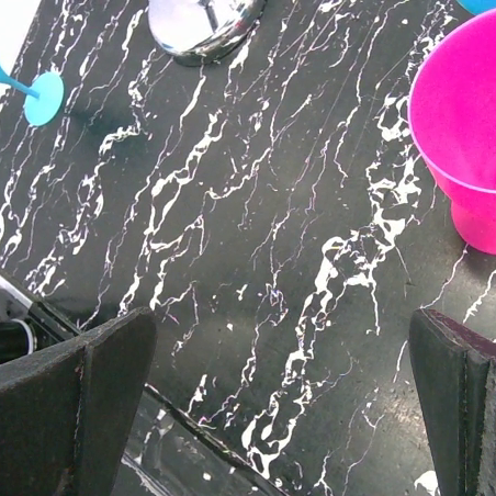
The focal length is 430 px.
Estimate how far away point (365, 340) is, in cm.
35.2
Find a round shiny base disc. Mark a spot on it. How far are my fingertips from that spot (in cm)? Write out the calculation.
Where the fingertips would meet: pixel (281, 316), depth ≈ 14.9 cm
Round shiny base disc: pixel (38, 110), depth ≈ 57.1 cm
Ahead = object depth - fingertip depth = 57.1 - 14.9 = 42.2 cm
Right of the fingertips ≈ -34.7 cm
Down from the fingertips ≈ -22.7 cm
Total distance = √(ahead² + right² + down²) = √(42.2² + (-34.7)² + (-22.7)²) = 59.2 cm
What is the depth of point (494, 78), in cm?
21.5
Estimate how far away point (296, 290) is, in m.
0.384
